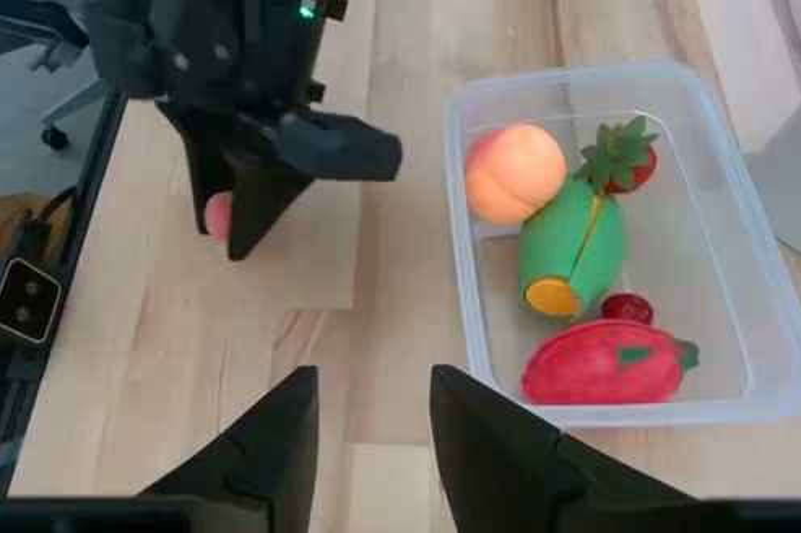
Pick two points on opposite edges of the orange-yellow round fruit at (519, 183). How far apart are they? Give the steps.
Actual span ≈ 4.6 cm
Edge pixels: (486, 135), (537, 210)
Span in the image = √((537 - 486)² + (210 - 135)²) = 91 px
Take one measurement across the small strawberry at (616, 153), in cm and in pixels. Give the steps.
Actual span ≈ 3.3 cm
Edge pixels: (616, 125), (616, 192)
Span in the image = 192 - 125 = 67 px
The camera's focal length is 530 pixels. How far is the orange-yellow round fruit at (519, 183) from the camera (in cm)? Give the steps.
Distance = focal length × actual span / span in the image = 530 × 4.6 / 91 = 26.8 cm
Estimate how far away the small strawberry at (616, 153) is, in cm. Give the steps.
Distance = focal length × actual span / span in the image = 530 × 3.3 / 67 = 26.1 cm
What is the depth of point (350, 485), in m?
0.274
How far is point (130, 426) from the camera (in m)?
0.305
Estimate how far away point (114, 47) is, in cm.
20.7
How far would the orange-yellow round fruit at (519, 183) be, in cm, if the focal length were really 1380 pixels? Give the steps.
Distance = focal length × actual span / span in the image = 1380 × 4.6 / 91 = 69.8 cm
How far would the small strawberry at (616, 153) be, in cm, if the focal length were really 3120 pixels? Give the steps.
Distance = focal length × actual span / span in the image = 3120 × 3.3 / 67 = 153.7 cm
